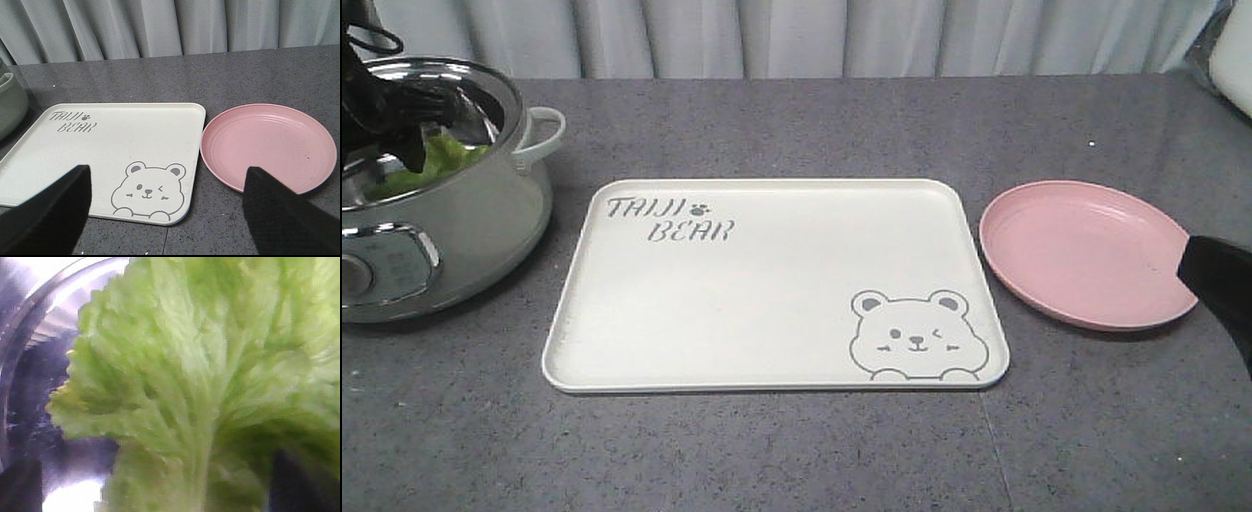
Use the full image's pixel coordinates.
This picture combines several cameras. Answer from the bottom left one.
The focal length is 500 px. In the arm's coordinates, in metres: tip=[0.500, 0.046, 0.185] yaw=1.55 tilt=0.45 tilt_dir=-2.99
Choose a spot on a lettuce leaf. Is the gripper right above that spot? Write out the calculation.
Lettuce leaf: at (245, 363)
Spot straight below the gripper: (156, 478)
Gap right in the picture: about 0.022 m
Gap up in the picture: about 0.030 m
Picture right, in the arm's axes = (cos(yaw), sin(yaw)) = (cos(1.55), sin(1.55)) = (0.021, 1.000)
Picture up, in the arm's axes = (-sin(yaw), cos(yaw)) = (-1.000, 0.021)
Move = gap right * picture right + gap up * picture up = 0.022 * (0.021, 1.000) + 0.030 * (-1.000, 0.021) = (-0.030, 0.023) m
Target = tip + move = (0.500, 0.046) + (-0.030, 0.023) = (0.470, 0.069) m
Distance to move = sqrt((-0.030)^2 + 0.023^2) = 0.038 m
Lined up (within 0.02 m)? 0.038 >= 0.02, so no
